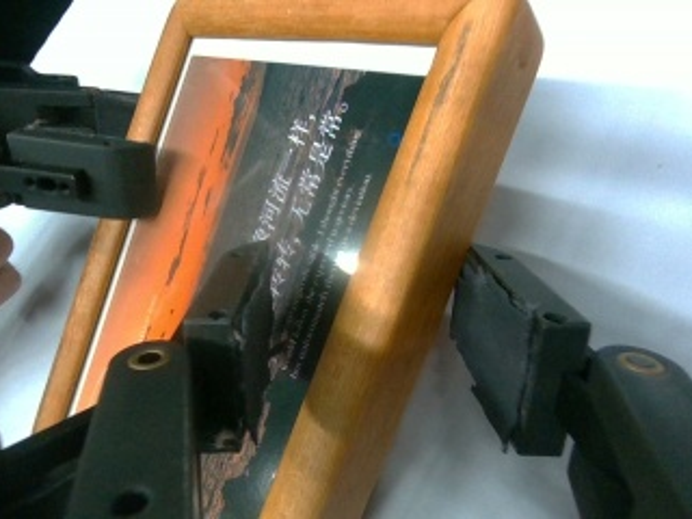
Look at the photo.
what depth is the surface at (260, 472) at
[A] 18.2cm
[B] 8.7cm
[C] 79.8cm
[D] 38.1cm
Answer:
[B]
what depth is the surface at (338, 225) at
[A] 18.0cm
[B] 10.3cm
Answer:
[B]
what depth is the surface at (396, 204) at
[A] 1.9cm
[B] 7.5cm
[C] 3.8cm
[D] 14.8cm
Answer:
[B]
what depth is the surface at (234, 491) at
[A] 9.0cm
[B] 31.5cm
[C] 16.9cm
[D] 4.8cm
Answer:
[A]
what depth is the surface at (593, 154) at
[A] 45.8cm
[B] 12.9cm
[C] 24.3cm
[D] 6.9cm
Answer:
[B]
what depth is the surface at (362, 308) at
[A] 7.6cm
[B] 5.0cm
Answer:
[A]
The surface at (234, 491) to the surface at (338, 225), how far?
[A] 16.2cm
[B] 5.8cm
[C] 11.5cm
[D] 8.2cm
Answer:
[B]
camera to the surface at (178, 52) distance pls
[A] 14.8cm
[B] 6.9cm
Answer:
[A]
